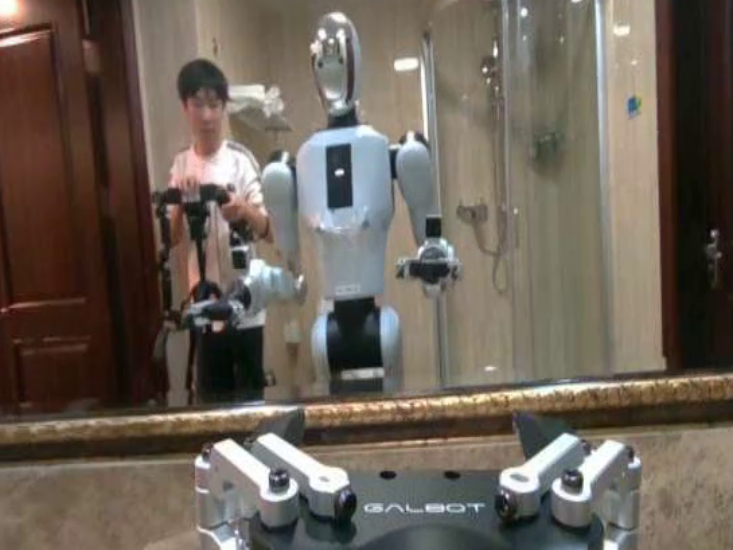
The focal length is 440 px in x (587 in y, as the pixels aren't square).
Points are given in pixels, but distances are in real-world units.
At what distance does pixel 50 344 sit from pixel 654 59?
9.193ft

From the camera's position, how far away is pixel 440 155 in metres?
2.85

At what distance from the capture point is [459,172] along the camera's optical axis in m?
2.93

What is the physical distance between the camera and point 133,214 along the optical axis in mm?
2082

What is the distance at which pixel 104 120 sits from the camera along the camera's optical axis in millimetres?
2062

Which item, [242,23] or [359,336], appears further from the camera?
[242,23]

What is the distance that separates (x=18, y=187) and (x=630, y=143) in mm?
2789

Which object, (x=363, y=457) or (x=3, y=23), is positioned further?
(x=3, y=23)

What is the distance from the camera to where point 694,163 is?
145.6 cm

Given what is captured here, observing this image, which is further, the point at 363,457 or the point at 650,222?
the point at 650,222

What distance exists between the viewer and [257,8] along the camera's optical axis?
9.182ft

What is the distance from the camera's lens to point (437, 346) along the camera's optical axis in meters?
2.99

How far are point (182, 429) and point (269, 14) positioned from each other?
285.1cm

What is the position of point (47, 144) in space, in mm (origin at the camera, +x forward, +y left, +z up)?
(2078, 1465, 451)

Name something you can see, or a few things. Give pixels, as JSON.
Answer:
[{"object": "mirror", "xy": [519, 191]}]

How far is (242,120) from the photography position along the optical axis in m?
2.42

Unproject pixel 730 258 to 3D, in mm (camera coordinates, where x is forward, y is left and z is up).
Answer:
(1351, -1192, 39)

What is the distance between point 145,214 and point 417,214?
141.9 cm
